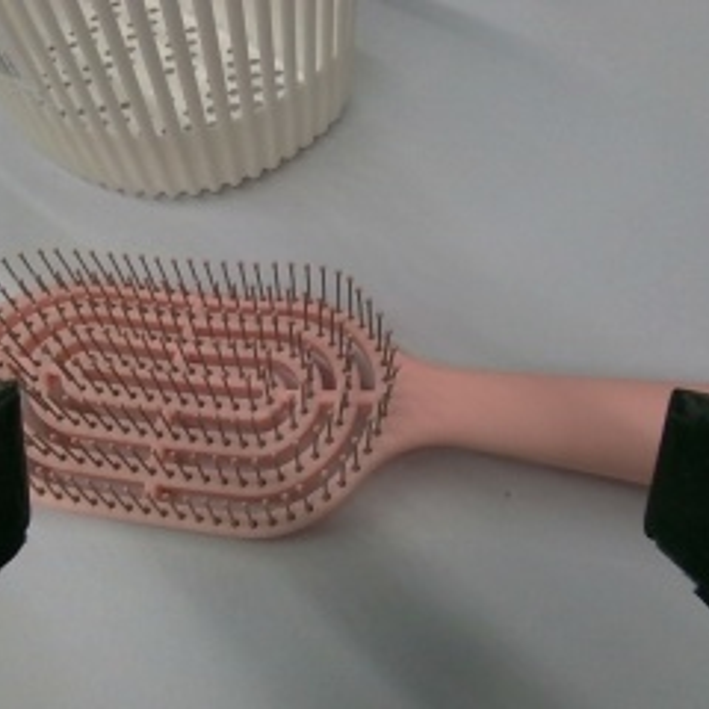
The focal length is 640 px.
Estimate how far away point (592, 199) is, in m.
0.204
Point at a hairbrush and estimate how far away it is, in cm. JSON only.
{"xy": [208, 406], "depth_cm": 17.0}
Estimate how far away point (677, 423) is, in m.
0.084
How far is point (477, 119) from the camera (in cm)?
22.6
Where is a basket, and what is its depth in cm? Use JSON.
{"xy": [163, 90], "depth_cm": 17.8}
